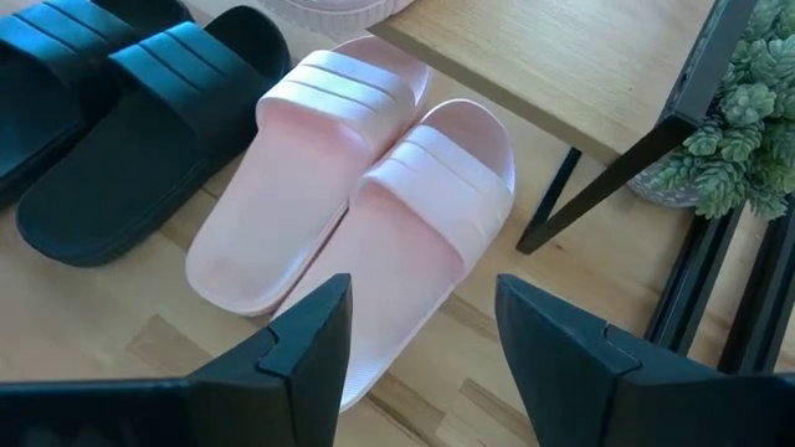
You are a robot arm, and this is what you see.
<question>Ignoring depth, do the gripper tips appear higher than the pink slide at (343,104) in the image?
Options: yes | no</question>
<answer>no</answer>
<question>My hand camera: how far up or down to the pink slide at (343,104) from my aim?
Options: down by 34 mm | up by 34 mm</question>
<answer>up by 34 mm</answer>
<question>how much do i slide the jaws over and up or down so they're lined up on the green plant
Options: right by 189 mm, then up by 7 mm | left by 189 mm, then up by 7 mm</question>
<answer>right by 189 mm, then up by 7 mm</answer>
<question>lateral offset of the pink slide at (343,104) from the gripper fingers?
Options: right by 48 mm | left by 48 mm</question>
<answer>left by 48 mm</answer>
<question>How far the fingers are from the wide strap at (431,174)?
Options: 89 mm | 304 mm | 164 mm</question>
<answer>164 mm</answer>
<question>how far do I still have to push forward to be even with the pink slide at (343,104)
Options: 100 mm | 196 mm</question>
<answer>196 mm</answer>
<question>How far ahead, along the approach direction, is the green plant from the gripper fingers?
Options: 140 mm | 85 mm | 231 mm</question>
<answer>140 mm</answer>
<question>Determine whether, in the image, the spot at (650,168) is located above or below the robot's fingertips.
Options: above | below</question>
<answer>above</answer>
